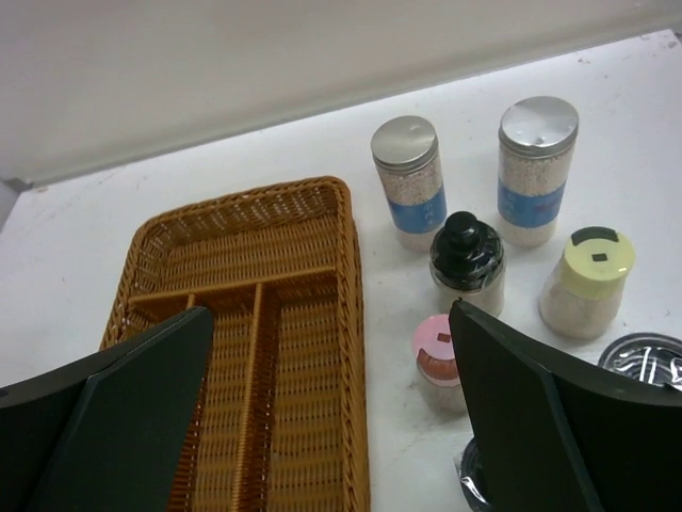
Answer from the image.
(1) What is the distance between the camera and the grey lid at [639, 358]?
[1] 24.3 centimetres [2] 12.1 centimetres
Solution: 1
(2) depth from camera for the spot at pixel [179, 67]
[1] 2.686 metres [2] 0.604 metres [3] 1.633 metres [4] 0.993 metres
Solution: 2
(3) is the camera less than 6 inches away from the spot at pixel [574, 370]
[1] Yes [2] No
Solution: 1
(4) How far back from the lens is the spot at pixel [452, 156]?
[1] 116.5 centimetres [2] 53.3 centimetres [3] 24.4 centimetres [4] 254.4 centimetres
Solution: 2
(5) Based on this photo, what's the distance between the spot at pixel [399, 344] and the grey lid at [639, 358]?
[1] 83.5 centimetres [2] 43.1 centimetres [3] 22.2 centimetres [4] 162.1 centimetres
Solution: 3
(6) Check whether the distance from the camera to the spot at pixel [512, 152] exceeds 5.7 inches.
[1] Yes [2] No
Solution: 1
